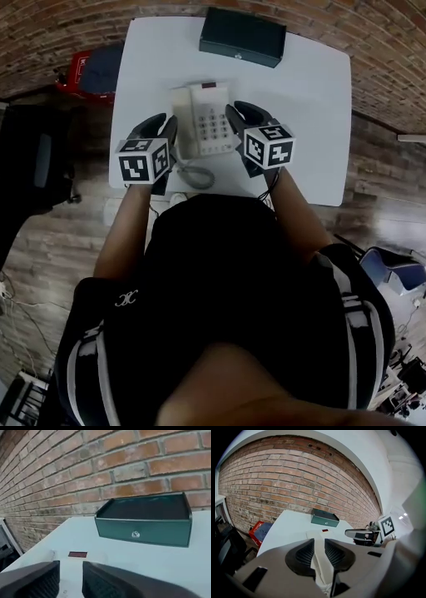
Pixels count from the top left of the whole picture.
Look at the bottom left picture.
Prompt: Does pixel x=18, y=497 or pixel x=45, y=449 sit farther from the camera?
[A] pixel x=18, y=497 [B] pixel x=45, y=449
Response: A

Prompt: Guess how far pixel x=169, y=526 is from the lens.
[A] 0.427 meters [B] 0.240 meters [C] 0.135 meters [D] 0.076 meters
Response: B

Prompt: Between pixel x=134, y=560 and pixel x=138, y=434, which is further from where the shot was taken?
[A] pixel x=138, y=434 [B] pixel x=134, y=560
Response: A

